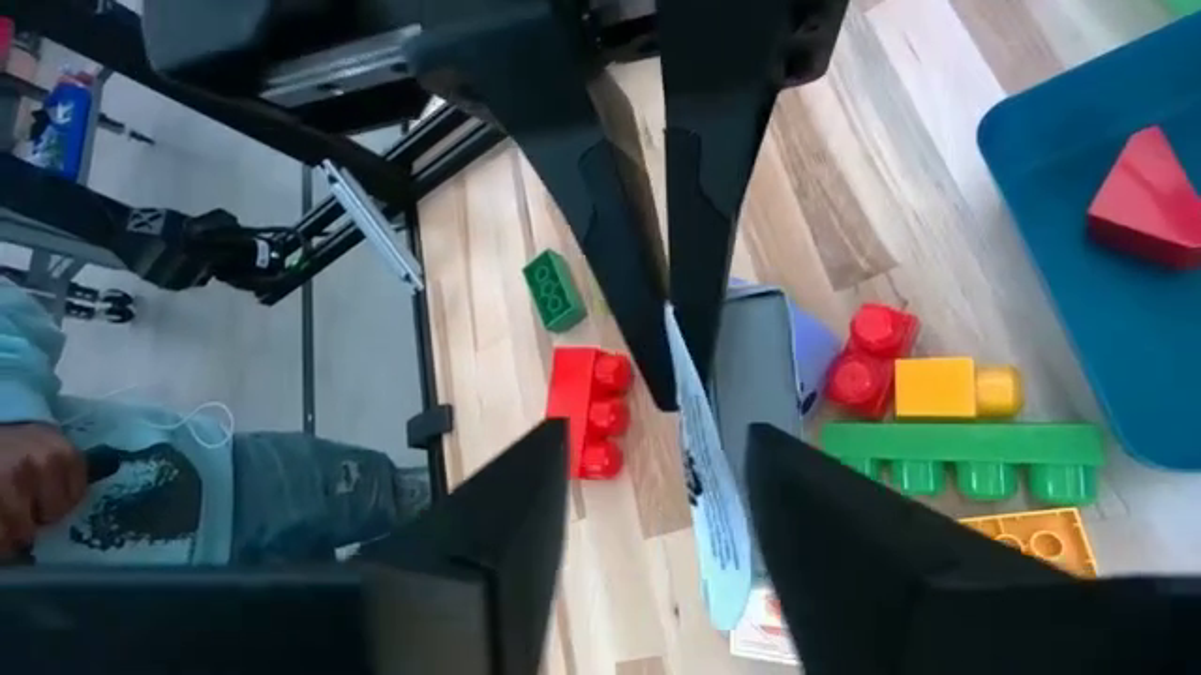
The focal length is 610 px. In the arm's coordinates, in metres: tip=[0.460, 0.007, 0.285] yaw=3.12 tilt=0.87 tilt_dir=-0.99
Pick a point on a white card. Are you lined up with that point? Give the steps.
White card: pixel (719, 512)
Spot straight below the gripper: (673, 447)
Error right in the picture ≈ 0.007 m
Error up in the picture ≈ -0.012 m
Picture right, in the arm's axes = (cos(yaw), sin(yaw)) = (cos(3.12), sin(3.12)) = (-1.000, 0.022)
Picture up, in the arm's axes = (-sin(yaw), cos(yaw)) = (-0.022, -1.000)
Move = error right * picture right + error up * picture up = 0.007 * (-1.000, 0.022) + (-0.012) * (-0.022, -1.000) = (-0.007, 0.012) m
New position = tip + move = (0.460, 0.007) + (-0.007, 0.012) = (0.453, 0.019) m
Distance to move = sqrt((-0.007)^2 + 0.012^2) = 0.014 m
Lined up (within 0.02 m)? 0.014 < 0.02, so yes
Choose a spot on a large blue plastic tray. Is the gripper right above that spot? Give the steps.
Large blue plastic tray: pixel (1057, 130)
Spot straight below the gripper: (673, 447)
Error right in the picture ≈ 0.104 m
Error up in the picture ≈ 0.189 m
Picture right, in the arm's axes = (cos(yaw), sin(yaw)) = (cos(3.12), sin(3.12)) = (-1.000, 0.022)
Picture up, in the arm's axes = (-sin(yaw), cos(yaw)) = (-0.022, -1.000)
Move = error right * picture right + error up * picture up = 0.104 * (-1.000, 0.022) + 0.189 * (-0.022, -1.000) = (-0.108, -0.187) m
New position = tip + move = (0.460, 0.007) + (-0.108, -0.187) = (0.352, -0.180) m
Distance to move = sqrt((-0.108)^2 + (-0.187)^2) = 0.216 m
Lined up (within 0.02 m)? 0.216 >= 0.02, so no
